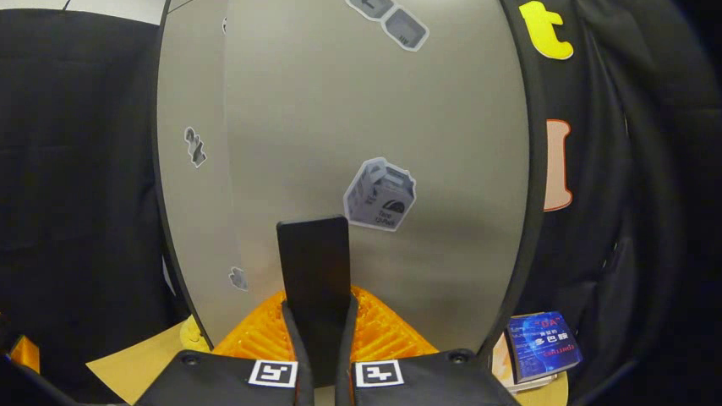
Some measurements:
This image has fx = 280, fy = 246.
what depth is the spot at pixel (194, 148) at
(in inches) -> 12.3
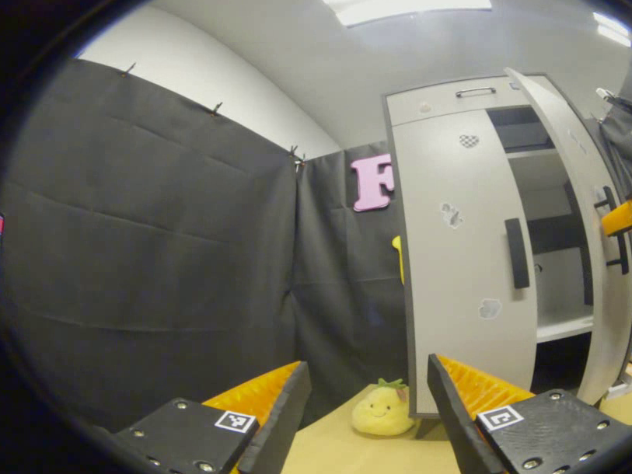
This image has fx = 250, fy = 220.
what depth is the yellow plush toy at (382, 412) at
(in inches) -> 19.6
